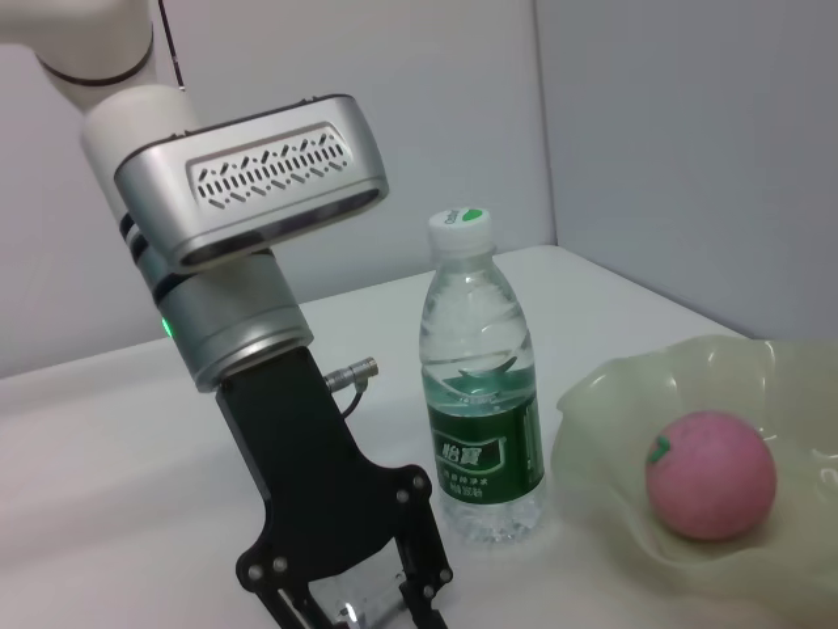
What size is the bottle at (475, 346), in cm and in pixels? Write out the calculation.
Actual size ≈ 17.9 cm
Endpoints: (462, 208), (494, 542)
Apparent size = sqrt((494 - 462)^2 + (542 - 208)^2) = 336 px
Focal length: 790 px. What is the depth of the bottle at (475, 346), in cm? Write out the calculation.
Distance from the camera = focal length * actual size / apparent size = 790 * 17.9 / 336 = 42.1 cm
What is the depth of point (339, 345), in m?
0.70
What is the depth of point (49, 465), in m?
0.57
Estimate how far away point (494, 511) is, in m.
0.42
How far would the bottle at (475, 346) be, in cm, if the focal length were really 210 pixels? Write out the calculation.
Distance from the camera = focal length * actual size / apparent size = 210 * 17.9 / 336 = 11.2 cm
